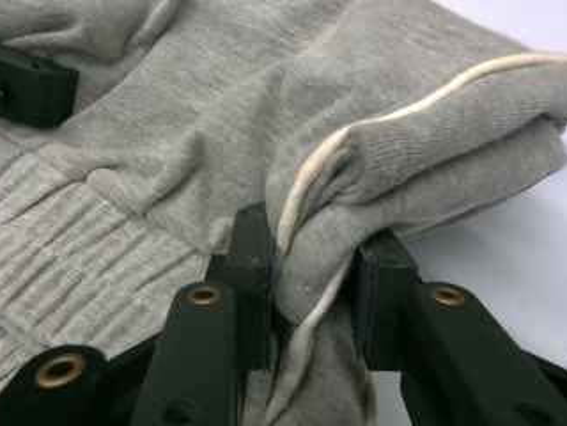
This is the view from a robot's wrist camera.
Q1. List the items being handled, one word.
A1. Garment

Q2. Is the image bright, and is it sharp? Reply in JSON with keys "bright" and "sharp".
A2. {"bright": true, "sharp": false}

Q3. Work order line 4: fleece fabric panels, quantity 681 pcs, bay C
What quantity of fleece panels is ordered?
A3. The order is for 681 pcs.

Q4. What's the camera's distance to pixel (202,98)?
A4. Around 12.1 centimeters

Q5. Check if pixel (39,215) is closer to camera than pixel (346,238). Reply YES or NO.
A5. NO

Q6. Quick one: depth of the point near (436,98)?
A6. Around 7.7 centimeters

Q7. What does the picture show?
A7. Black gripper fingers are pinching a folded part of a grey knit garment with cream piping, which lies on a white surface.

